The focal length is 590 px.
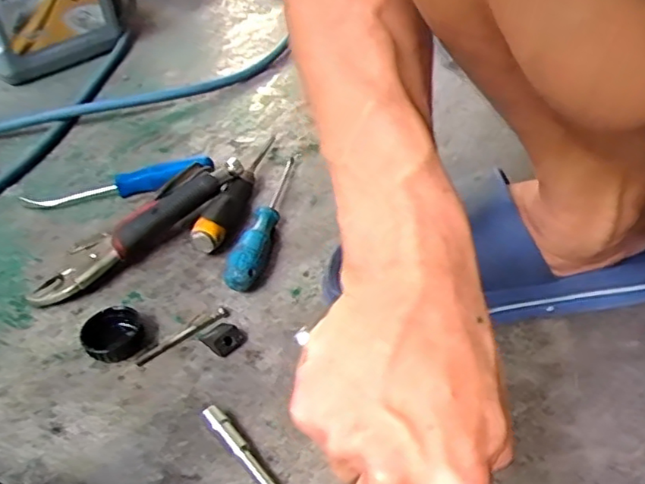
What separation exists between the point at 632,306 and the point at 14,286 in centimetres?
50.3

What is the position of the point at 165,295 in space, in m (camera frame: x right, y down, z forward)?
(-0.132, 0.045, 0.495)

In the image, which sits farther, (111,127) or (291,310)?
(111,127)

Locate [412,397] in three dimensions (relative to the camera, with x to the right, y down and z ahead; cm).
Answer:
(3.6, 6.1, 23.2)

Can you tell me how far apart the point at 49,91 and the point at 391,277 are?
0.83 m

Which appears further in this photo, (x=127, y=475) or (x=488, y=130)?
(x=488, y=130)

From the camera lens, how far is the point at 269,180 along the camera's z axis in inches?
23.87

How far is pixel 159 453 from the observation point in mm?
381

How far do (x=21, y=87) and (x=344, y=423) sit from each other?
0.82 m

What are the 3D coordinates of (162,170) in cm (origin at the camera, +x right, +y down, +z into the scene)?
(-16.6, -7.4, 60.9)

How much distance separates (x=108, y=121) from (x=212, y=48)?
261 millimetres

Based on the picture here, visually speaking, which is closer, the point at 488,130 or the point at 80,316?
the point at 80,316

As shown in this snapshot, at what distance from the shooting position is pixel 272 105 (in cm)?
75.8

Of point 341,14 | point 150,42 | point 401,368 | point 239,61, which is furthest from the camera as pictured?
point 150,42

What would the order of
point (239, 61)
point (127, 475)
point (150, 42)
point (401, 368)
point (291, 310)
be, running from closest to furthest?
point (401, 368) → point (127, 475) → point (291, 310) → point (239, 61) → point (150, 42)

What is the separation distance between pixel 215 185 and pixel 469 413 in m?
0.38

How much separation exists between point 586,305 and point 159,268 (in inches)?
13.81

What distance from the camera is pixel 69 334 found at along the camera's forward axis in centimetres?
46.8

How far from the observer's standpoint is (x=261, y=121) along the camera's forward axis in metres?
0.73

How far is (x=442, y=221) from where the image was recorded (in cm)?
25.4

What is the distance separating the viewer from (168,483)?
0.37 metres

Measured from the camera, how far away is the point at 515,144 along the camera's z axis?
0.66m

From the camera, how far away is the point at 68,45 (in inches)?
34.86
